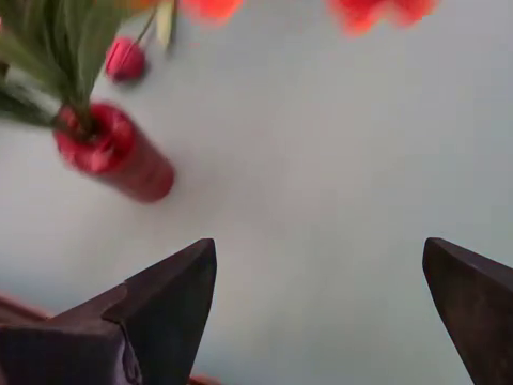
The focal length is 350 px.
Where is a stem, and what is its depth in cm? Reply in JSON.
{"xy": [149, 22], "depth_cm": 36.3}
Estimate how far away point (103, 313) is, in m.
0.062
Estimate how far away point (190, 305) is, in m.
0.085
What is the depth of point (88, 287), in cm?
30.4
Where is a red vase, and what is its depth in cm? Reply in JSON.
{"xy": [120, 159], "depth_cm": 22.0}
